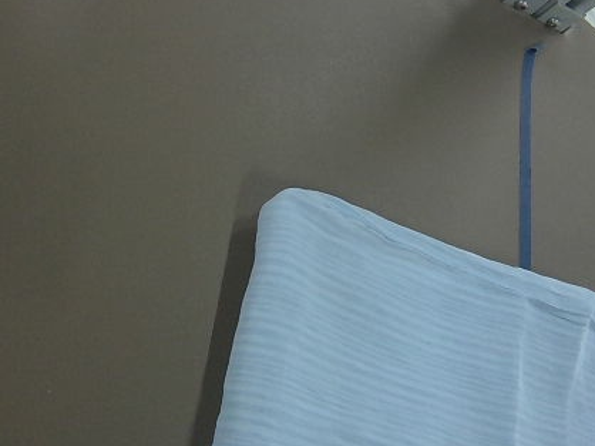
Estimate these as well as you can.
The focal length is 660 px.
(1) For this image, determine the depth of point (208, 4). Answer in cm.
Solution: Estimated at 37.5 cm.
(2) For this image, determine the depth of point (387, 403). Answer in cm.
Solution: Estimated at 34.7 cm.
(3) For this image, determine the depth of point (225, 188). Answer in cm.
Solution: Estimated at 34.5 cm.
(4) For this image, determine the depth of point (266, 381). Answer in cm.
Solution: Estimated at 32.0 cm.
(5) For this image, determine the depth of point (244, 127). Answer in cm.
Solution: Estimated at 36.1 cm.
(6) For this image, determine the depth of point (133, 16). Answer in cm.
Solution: Estimated at 35.0 cm.
